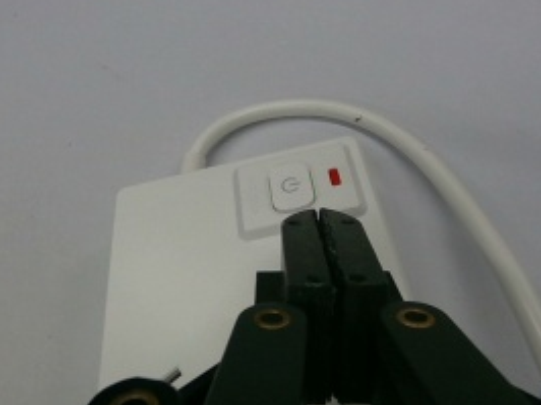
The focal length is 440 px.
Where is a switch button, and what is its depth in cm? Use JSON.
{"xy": [291, 184], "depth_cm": 13.7}
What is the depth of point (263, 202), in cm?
13.6
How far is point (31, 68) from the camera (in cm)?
25.1
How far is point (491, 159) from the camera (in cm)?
16.0
